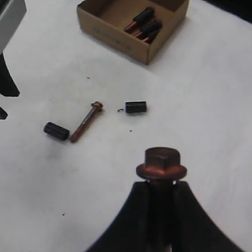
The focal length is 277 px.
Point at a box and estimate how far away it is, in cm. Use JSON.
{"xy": [110, 39], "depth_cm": 51.4}
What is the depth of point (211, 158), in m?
0.454
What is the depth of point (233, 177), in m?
0.443
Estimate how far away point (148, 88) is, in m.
0.505
